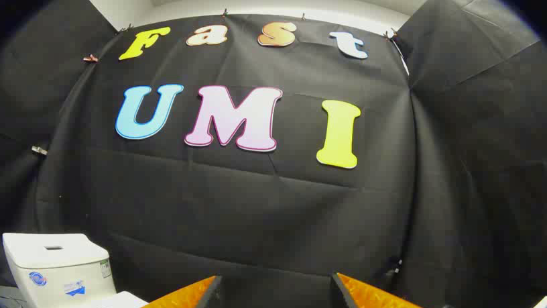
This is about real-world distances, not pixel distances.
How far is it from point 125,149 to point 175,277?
648 mm

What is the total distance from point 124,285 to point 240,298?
0.532 metres

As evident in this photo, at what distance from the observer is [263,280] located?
63.1cm

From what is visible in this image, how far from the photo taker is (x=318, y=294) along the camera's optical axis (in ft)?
1.980

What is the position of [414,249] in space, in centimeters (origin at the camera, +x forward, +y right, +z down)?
(58.3, 49.9, 36.4)

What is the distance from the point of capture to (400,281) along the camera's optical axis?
570mm

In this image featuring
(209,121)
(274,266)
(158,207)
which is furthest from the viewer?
(209,121)

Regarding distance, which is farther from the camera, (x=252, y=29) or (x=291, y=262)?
(x=252, y=29)

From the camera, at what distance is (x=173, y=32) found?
1080 millimetres

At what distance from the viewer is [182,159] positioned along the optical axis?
79.6 centimetres

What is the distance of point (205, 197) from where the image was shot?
2.440ft

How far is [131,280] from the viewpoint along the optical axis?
618 mm

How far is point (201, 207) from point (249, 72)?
0.686 m

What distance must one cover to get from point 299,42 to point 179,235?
1.129 meters

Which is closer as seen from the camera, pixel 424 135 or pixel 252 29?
pixel 424 135

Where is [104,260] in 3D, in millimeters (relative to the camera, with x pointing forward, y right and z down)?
(460, -545, 355)

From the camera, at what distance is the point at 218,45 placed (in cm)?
100.7

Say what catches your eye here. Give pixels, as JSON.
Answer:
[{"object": "toilet", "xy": [66, 284]}]
